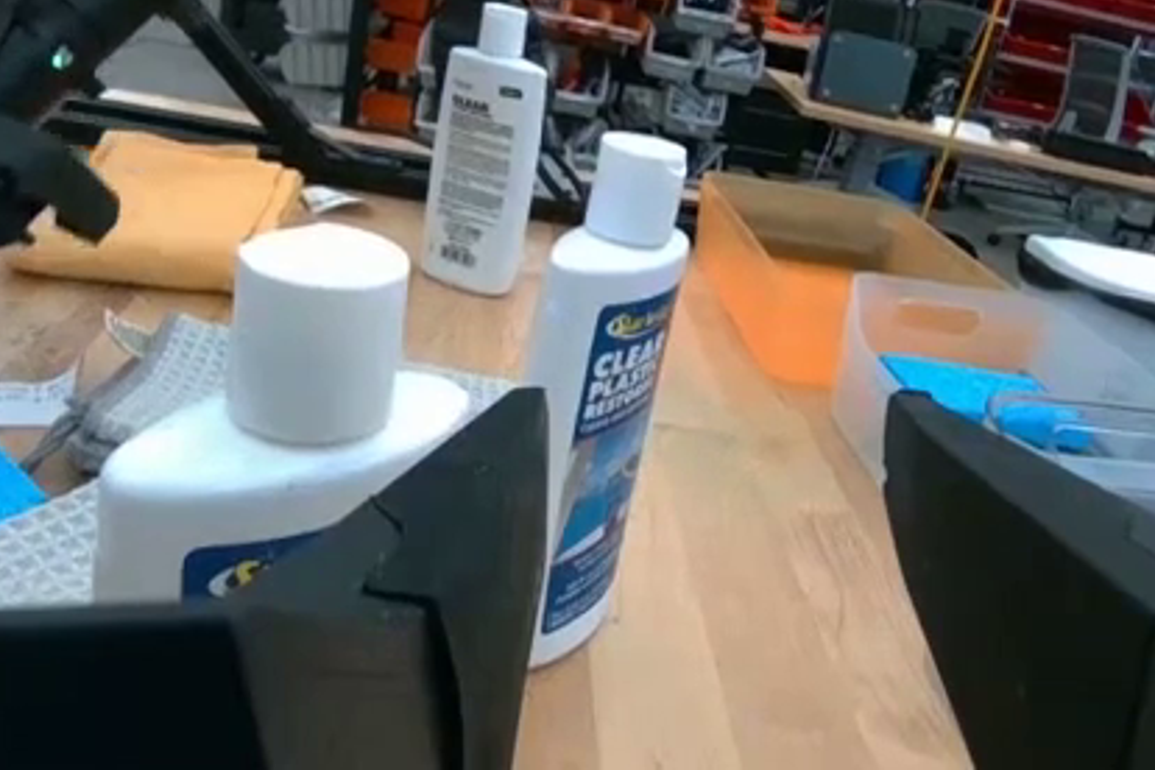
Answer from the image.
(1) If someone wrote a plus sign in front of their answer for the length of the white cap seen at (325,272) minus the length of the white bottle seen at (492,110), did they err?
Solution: yes
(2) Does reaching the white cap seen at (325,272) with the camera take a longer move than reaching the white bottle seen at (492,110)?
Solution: no
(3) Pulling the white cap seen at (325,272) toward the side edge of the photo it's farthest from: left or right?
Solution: right
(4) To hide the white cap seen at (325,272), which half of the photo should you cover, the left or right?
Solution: left
